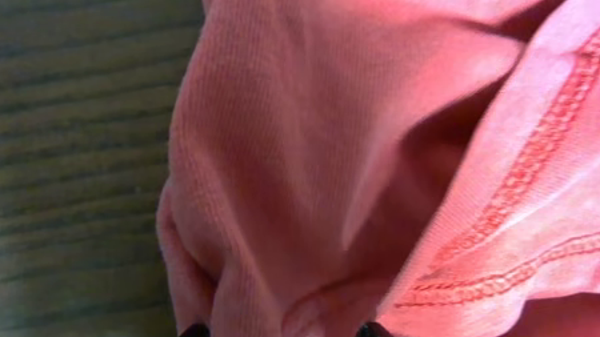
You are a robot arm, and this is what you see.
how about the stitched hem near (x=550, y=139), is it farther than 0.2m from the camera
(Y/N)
N

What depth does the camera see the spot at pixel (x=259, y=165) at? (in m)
0.086

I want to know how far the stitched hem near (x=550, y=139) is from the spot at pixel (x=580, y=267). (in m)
0.040

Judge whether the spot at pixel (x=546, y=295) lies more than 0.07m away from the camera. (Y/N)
Y

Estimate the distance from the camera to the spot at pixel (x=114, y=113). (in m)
0.099

